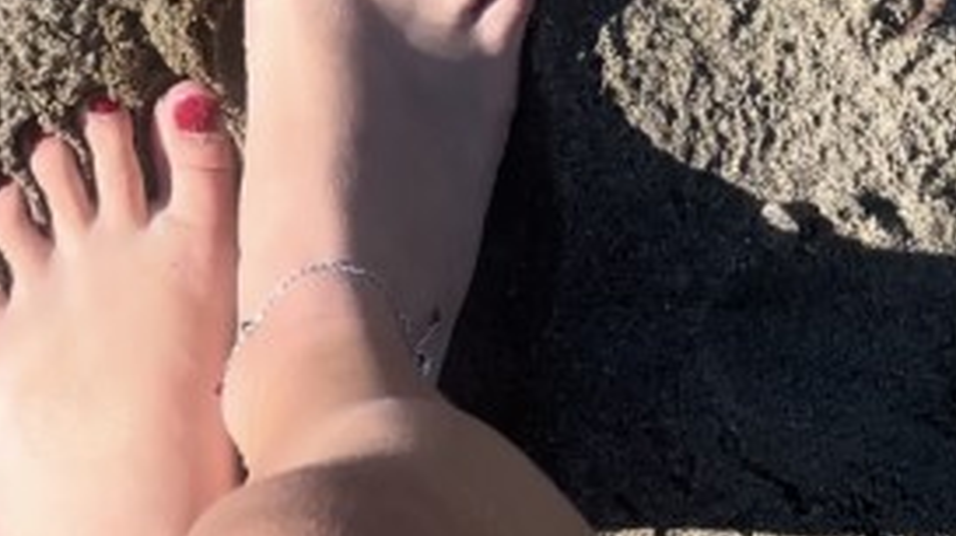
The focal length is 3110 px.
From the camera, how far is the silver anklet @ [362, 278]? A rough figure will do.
39 in
